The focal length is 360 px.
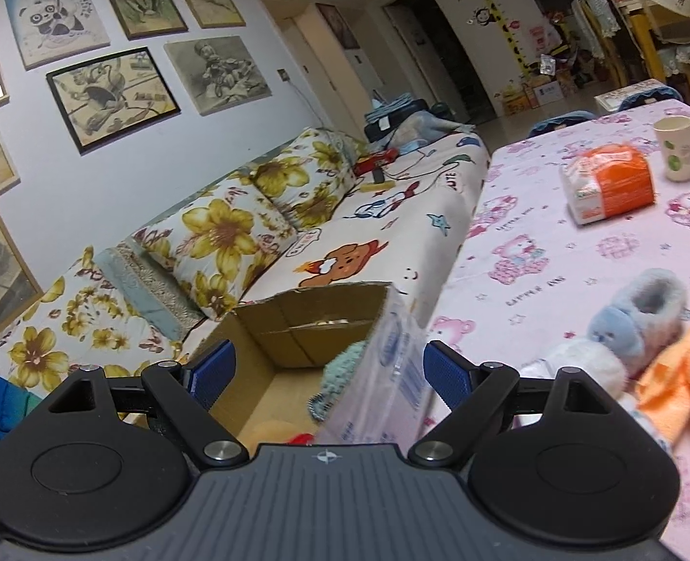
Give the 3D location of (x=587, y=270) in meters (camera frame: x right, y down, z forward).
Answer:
(0.259, -0.007, 0.322)

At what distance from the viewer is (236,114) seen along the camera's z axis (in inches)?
62.69

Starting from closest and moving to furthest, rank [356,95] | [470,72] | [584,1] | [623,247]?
[623,247], [584,1], [356,95], [470,72]

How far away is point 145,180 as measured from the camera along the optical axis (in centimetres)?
118.6

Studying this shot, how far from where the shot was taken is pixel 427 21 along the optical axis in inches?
140.52

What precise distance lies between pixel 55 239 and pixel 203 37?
1303 millimetres

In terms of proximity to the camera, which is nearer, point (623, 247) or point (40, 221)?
point (623, 247)

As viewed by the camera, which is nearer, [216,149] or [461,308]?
[461,308]

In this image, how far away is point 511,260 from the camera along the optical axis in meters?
0.42

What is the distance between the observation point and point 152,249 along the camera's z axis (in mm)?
994

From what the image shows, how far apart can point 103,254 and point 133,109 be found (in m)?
0.66

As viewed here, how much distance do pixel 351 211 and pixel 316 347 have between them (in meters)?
1.03

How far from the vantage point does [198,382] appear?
0.10 m

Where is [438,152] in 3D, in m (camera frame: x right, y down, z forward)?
(0.427, -0.570, 1.523)

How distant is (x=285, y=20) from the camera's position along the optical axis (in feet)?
7.91

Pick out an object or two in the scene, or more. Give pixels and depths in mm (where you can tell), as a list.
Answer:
- paper cup (676, 148)
- teal knit (346, 369)
- sofa (375, 238)
- fuzzy blue slipper (637, 315)
- pink-printed table (593, 252): 337 mm
- orange tissue pack (608, 184): 340 mm

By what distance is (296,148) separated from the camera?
1490mm

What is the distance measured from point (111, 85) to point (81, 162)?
15.12 inches
